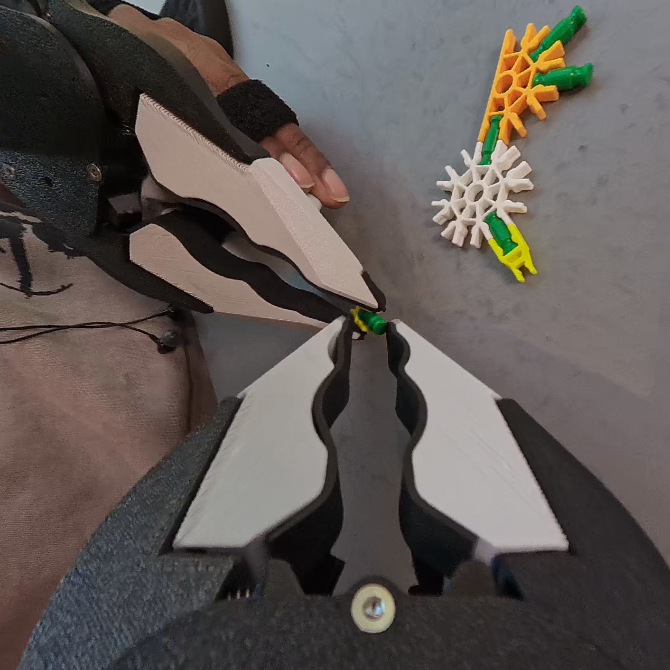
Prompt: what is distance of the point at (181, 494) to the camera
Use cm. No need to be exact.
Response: About 7 cm.

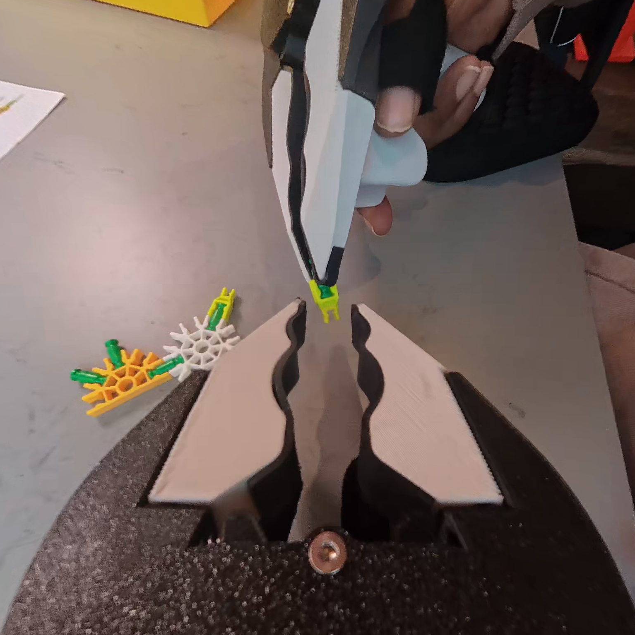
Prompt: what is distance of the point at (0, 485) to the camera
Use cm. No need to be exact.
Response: About 15 cm.

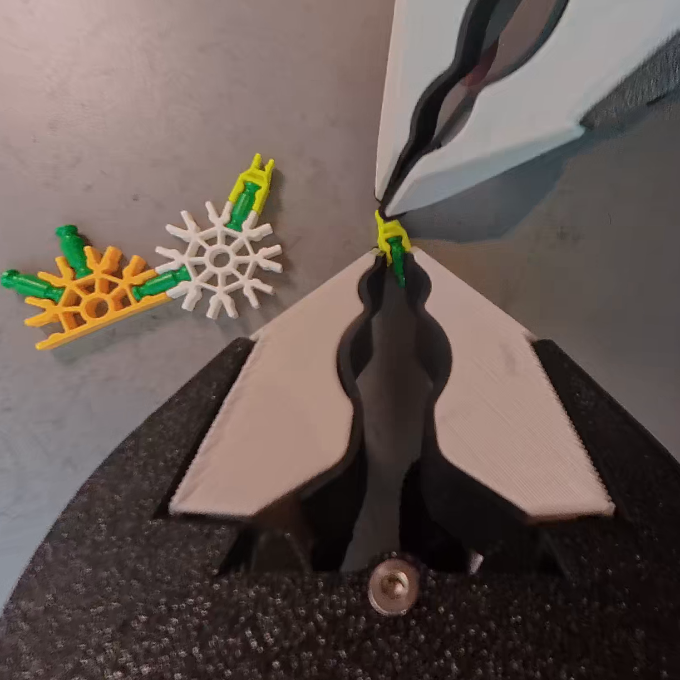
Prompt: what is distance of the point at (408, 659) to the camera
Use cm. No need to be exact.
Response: About 5 cm.

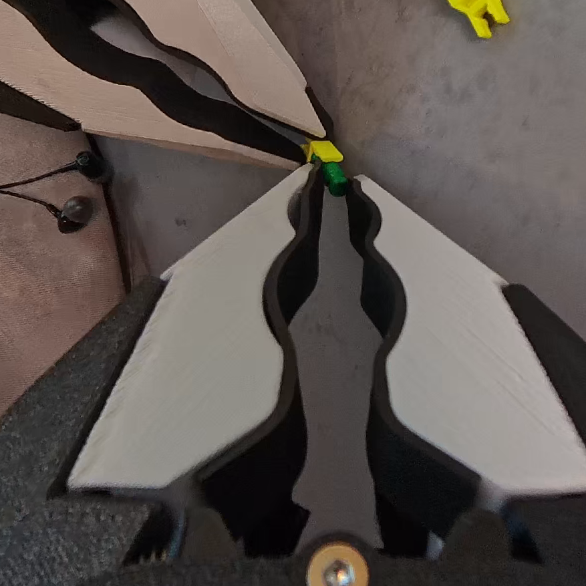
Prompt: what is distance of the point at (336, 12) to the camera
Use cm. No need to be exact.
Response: About 14 cm.

